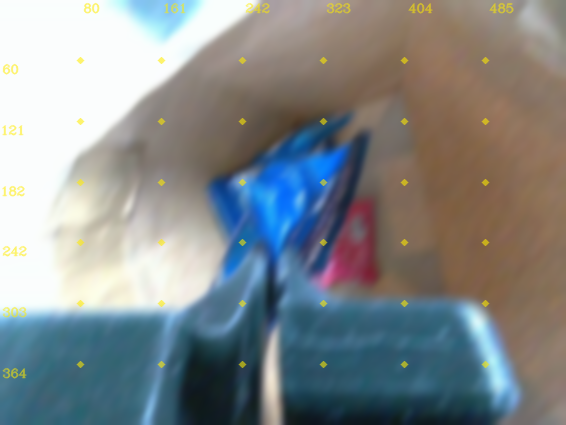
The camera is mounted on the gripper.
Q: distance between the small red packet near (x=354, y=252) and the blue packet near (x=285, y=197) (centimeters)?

27 cm

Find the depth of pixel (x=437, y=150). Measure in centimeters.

33 cm

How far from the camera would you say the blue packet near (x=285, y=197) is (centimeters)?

14 cm

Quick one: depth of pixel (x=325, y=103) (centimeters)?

33 cm

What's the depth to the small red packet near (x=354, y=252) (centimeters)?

39 cm

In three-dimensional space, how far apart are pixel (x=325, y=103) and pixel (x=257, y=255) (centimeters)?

24 cm

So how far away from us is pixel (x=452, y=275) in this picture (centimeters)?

36 cm

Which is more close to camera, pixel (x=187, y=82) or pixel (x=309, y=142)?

Pixel (x=187, y=82)

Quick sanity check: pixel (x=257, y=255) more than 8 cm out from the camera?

Yes

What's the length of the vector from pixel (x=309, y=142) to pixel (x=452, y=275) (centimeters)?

20 cm

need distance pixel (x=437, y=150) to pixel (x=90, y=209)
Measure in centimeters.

29 cm

